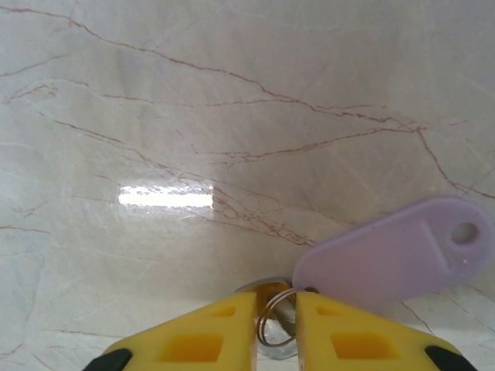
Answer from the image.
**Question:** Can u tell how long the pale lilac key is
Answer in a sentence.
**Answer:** Taking its longest dimension, the pale lilac key measures about 47 mm.

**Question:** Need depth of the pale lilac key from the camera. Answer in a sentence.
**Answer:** The pale lilac key sits 84 mm from the camera.

